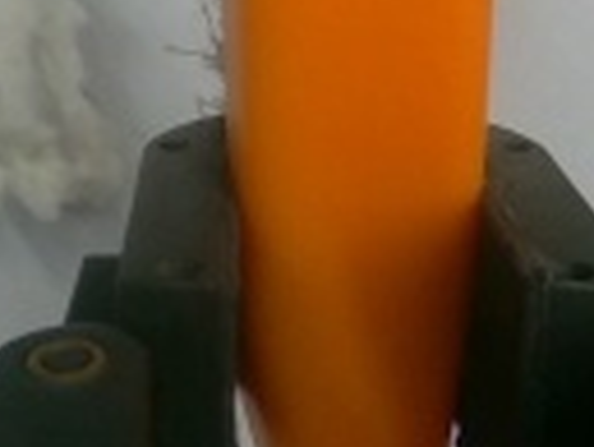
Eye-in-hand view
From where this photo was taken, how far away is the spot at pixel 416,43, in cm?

About 8.1cm

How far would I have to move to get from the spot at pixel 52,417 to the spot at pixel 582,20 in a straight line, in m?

About 0.202m

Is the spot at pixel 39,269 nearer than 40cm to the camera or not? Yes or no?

Yes

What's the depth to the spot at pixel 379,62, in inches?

About 3.2in

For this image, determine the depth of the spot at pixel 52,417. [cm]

About 6.6cm

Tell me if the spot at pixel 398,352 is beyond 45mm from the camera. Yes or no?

Yes

